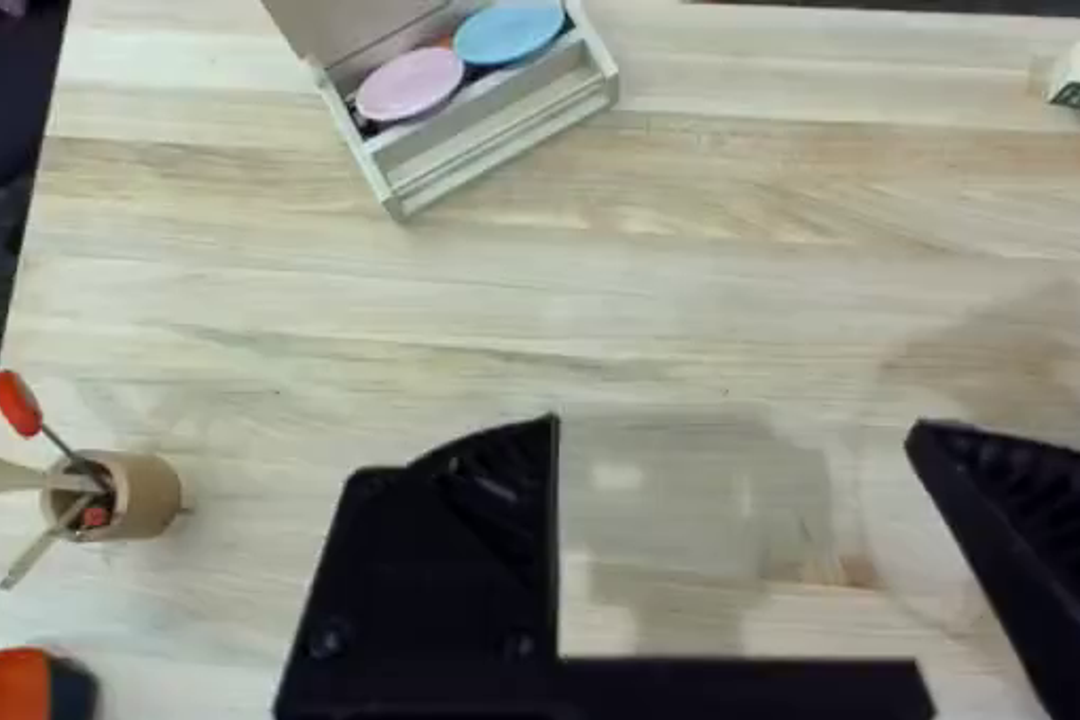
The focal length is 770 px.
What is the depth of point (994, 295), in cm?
52.1
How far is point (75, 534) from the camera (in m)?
0.49
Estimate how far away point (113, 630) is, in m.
0.53
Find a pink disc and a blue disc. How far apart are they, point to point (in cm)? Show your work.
Pink disc: at (409, 79), depth ≈ 53.4 cm
Blue disc: at (511, 32), depth ≈ 54.3 cm
Offset in the image plane ≈ 7.9 cm
Depth offset = 54.3 - 53.4 = 0.9 cm
Straight-line distance = √(offset in the image plane² + depth offset²) = √(7.9² + 0.9²) = 8.0 cm
